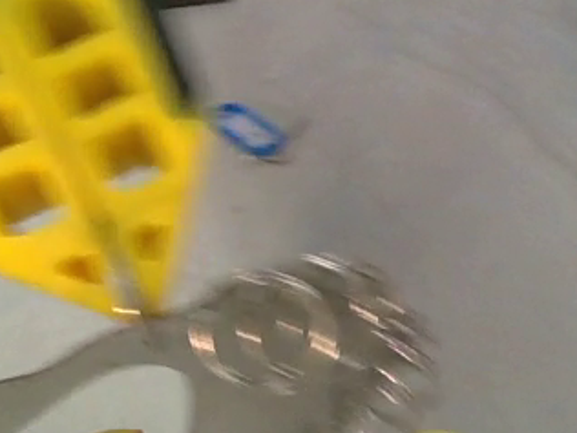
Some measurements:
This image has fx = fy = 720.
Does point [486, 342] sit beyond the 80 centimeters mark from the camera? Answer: no
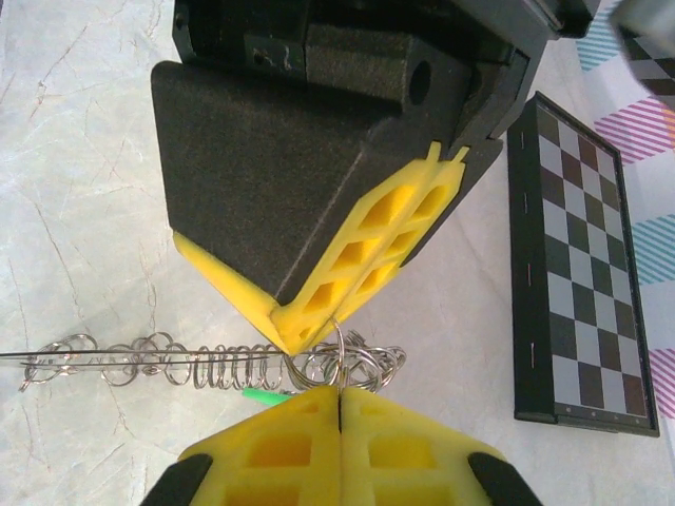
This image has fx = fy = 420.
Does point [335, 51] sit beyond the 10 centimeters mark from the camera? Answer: no
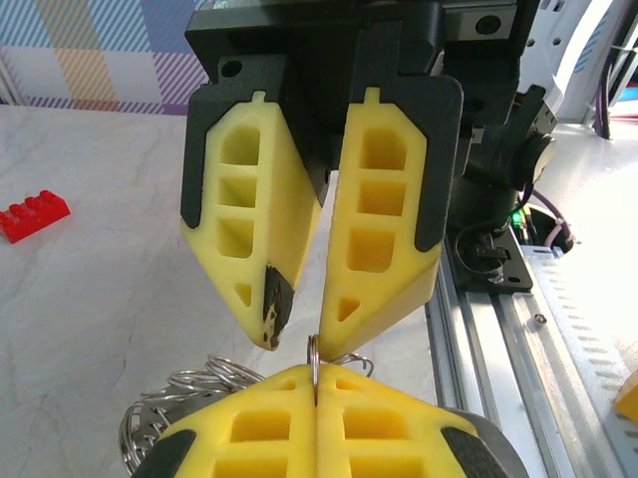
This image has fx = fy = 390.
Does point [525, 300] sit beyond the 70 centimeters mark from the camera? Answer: no
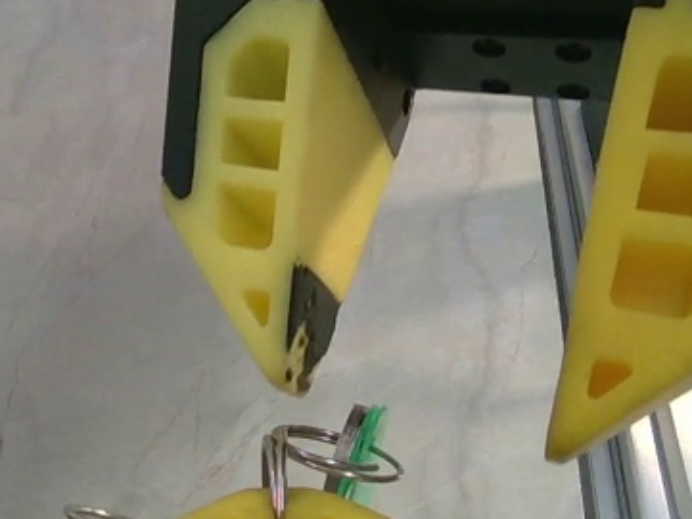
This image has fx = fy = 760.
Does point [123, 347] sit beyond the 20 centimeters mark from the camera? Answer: yes
